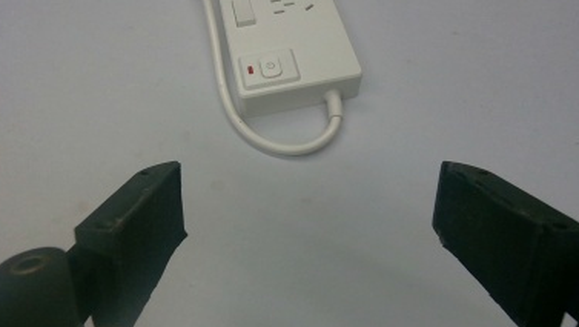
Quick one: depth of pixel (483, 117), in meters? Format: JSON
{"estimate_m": 0.239}
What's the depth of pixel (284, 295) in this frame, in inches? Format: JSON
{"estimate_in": 7.5}
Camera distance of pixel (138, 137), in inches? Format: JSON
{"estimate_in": 9.1}
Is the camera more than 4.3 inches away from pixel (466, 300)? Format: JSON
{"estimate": true}
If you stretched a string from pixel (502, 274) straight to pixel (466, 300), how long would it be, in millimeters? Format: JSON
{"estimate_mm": 136}
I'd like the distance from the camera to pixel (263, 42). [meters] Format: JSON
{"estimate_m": 0.235}
